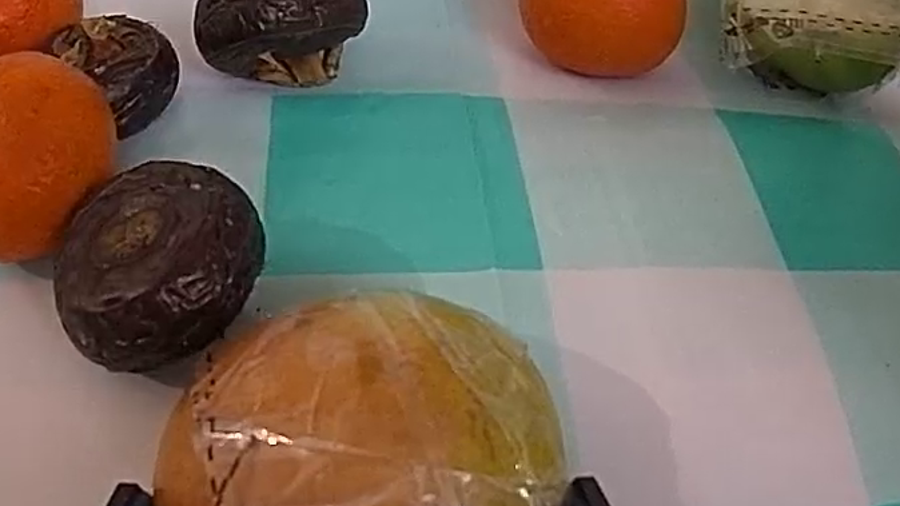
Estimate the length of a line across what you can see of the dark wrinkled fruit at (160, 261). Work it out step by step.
True size ~ 3.9 cm
Opposite edges: (79, 350), (233, 182)
Apparent size = sqrt((233 - 79)**2 + (350 - 182)**2) = 228 px
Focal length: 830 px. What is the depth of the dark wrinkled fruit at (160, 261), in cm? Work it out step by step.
Depth = focal length * true size / apparent size = 830 * 3.9 / 228 = 14.2 cm
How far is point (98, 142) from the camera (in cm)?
14.7
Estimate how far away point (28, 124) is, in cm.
14.1
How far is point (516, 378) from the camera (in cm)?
11.4
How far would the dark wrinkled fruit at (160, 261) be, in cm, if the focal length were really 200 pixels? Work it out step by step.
Depth = focal length * true size / apparent size = 200 * 3.9 / 228 = 3.4 cm
